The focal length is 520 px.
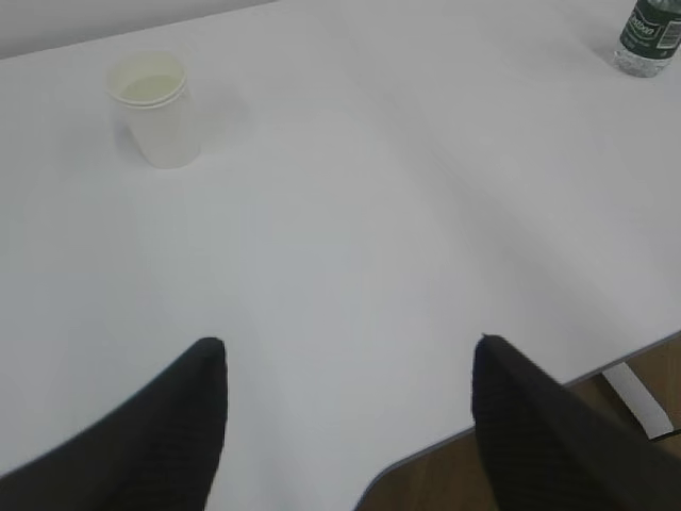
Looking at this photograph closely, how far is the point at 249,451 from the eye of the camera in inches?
13.39

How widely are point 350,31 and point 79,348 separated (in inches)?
17.80

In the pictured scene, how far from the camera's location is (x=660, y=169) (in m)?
0.49

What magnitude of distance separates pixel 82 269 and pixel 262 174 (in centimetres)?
17.2

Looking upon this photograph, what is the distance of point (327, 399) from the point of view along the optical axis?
1.181 feet

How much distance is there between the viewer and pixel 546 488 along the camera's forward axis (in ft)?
0.28

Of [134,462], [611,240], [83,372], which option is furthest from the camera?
[611,240]

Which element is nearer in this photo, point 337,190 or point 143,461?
point 143,461

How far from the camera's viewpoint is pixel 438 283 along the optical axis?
0.41 m

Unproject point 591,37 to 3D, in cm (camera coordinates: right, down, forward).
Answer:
(28.9, -23.2, 61.1)

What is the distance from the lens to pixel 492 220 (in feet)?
1.49

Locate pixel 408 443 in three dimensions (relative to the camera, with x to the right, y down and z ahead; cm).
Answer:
(4.4, 13.4, 34.3)

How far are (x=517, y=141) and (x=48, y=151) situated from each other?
1.486 ft

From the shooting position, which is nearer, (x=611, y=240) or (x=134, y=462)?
(x=134, y=462)

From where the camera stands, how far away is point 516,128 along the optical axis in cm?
52.2

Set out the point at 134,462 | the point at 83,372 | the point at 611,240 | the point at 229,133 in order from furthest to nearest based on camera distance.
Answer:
the point at 229,133 → the point at 611,240 → the point at 83,372 → the point at 134,462

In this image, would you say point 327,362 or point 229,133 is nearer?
point 327,362

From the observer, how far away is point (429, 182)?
1.576 ft

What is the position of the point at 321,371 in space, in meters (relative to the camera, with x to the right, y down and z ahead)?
(-0.013, 0.095, 0.372)

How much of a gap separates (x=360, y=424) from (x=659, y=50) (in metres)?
0.49

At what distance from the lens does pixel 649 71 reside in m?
0.57

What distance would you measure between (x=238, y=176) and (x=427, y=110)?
20.5cm

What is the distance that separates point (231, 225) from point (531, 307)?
254mm
